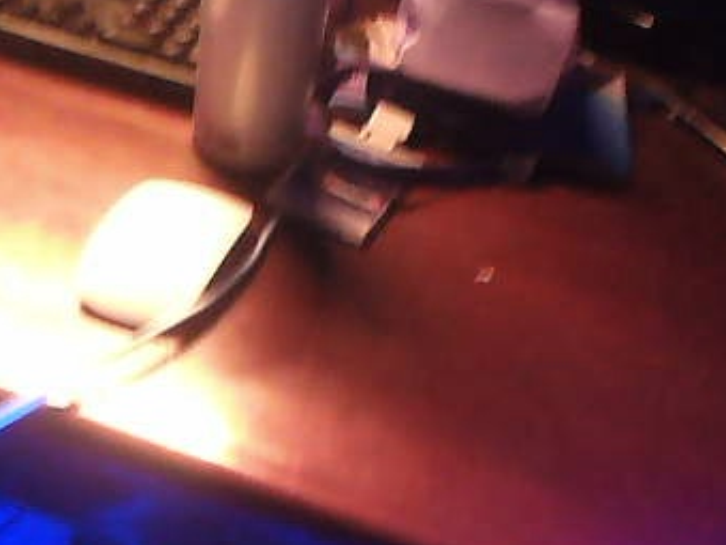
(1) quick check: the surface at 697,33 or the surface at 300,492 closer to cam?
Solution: The surface at 300,492.
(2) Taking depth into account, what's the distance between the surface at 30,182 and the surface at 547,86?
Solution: 31.4 cm.
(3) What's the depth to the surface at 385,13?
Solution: 77.9 cm.
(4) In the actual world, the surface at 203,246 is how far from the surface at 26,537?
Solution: 93.7 cm.
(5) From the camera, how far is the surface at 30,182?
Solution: 49.4 cm.
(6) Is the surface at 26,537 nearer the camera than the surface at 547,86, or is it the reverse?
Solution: The surface at 547,86.
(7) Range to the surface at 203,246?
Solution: 44.9 cm.
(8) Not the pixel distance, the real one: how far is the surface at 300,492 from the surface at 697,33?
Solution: 62.2 cm.
